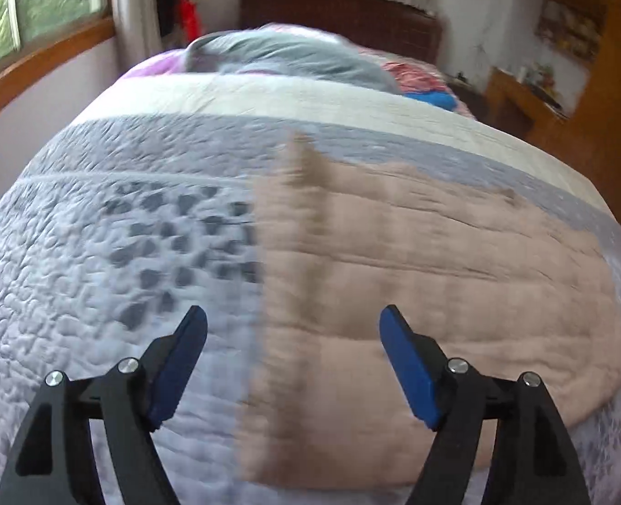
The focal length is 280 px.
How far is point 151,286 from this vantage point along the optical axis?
0.211 metres

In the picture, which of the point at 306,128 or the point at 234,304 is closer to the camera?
the point at 234,304

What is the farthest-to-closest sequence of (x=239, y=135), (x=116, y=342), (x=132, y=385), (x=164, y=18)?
(x=164, y=18) → (x=239, y=135) → (x=116, y=342) → (x=132, y=385)

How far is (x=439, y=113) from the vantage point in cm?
52.3

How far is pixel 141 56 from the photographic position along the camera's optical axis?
1118 mm

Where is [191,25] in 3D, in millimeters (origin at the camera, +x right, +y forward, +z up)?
(-793, 1327, 1547)

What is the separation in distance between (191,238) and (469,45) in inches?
122.40

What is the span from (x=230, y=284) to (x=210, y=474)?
0.152 m

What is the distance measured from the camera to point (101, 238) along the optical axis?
22.7cm

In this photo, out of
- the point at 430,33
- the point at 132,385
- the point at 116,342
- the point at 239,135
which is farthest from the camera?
the point at 430,33

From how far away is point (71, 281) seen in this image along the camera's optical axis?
19.5cm

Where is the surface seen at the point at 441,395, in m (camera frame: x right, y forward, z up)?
(0.039, 0.068, -0.042)

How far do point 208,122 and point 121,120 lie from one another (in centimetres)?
17.3

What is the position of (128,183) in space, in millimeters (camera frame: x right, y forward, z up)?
(-214, 274, 80)

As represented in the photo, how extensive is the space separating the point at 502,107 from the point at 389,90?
2.283 meters

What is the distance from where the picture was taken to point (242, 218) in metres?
0.267

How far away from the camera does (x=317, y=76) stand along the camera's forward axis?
69.1 cm

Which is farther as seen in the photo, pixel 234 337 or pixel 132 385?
pixel 234 337

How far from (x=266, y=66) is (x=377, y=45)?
6.452 feet

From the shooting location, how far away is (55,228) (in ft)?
0.730

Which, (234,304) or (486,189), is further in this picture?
(486,189)

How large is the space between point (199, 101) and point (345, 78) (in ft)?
1.570

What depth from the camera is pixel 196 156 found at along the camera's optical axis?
12.33 inches
